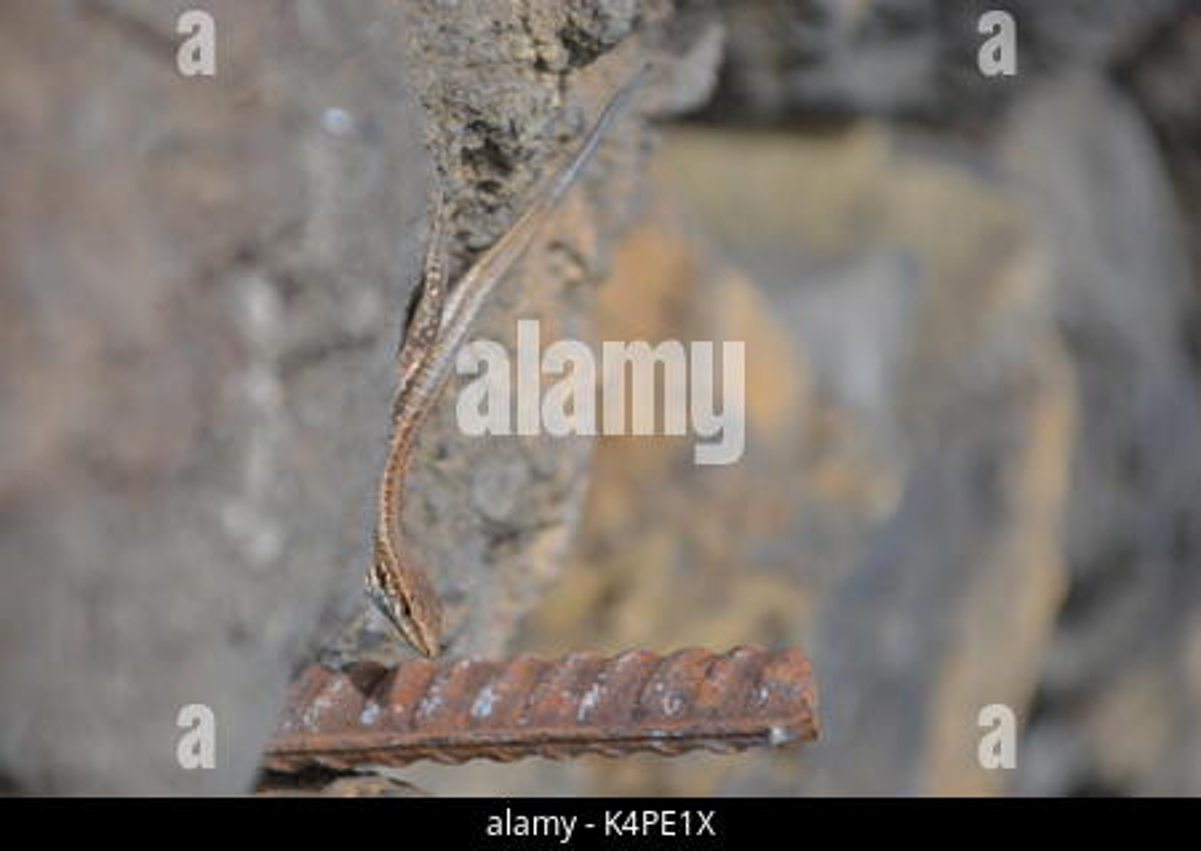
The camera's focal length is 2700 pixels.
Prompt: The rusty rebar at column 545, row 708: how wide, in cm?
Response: 1.8 centimetres

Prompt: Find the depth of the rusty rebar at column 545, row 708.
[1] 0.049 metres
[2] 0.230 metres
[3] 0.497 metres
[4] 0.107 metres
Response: 3

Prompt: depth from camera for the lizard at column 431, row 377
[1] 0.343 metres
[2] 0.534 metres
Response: 2

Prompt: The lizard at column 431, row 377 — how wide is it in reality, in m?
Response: 0.010 metres

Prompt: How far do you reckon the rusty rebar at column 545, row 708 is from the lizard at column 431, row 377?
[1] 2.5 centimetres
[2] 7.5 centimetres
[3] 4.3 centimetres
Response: 2

